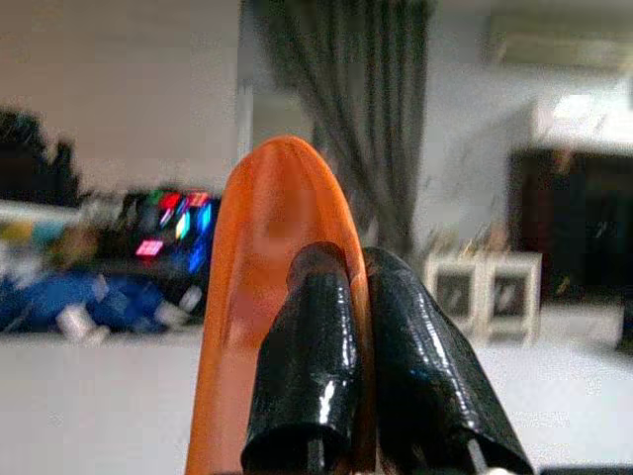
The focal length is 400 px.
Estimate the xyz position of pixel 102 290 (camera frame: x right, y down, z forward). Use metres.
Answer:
(-0.562, 0.154, 1.027)

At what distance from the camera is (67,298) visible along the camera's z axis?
0.99 metres

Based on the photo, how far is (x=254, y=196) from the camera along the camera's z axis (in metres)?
0.16

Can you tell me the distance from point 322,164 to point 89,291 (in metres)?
1.09

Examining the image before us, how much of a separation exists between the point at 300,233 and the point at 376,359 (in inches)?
3.10

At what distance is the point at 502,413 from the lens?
0.06 meters

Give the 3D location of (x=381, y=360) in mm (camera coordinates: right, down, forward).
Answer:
(10, 20, 62)

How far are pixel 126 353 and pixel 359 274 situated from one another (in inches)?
35.12

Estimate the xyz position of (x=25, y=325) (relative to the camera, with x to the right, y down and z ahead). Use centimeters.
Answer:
(-72.3, 23.1, 97.2)

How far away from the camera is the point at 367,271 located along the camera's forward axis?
0.259 ft

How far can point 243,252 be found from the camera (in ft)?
0.53

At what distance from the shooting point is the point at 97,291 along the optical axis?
102.0cm

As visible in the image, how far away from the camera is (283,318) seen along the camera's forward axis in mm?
66

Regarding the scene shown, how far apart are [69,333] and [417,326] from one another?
106.2 cm

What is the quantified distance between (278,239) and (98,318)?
1041 mm

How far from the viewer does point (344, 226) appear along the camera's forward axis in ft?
0.29

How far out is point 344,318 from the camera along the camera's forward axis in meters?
0.06

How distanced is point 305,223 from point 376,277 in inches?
2.54

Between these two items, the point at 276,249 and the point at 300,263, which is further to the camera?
the point at 276,249
